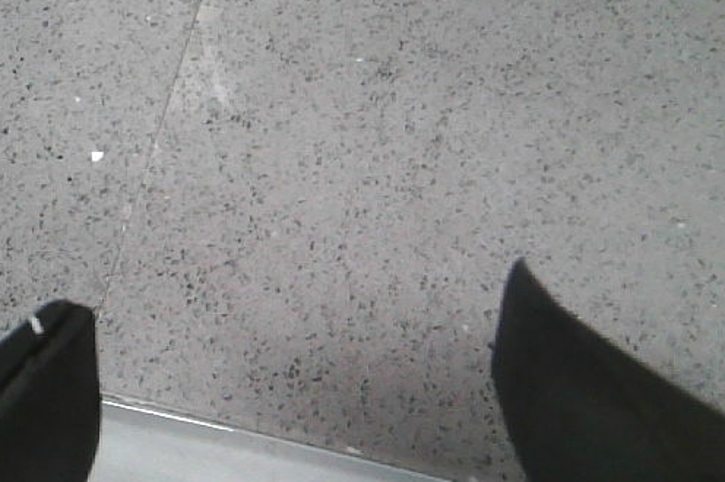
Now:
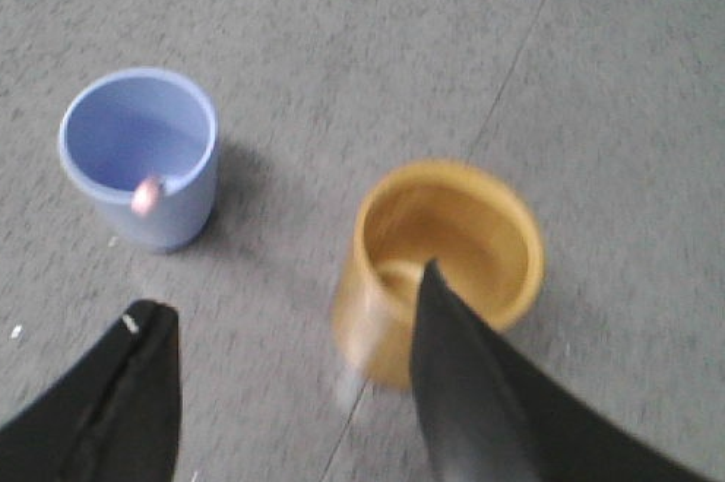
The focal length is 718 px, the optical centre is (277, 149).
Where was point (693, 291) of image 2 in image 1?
out of view
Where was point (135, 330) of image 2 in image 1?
on the gripper
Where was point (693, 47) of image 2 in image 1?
out of view
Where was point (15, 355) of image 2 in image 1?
out of view
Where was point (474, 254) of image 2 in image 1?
out of view
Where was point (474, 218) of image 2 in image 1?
out of view
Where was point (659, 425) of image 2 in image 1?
out of view
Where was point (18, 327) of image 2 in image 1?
out of view
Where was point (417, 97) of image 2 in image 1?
out of view
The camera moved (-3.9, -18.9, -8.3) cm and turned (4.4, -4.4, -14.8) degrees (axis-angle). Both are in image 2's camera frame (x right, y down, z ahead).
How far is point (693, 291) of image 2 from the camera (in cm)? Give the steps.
Same point in image 1: out of view, so can't triangulate
Estimated depth ≈ 43.8 cm
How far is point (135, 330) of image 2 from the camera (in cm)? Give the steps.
Same point in image 1: it moves with the camera, so can't triangulate
Estimated depth ≈ 9.9 cm
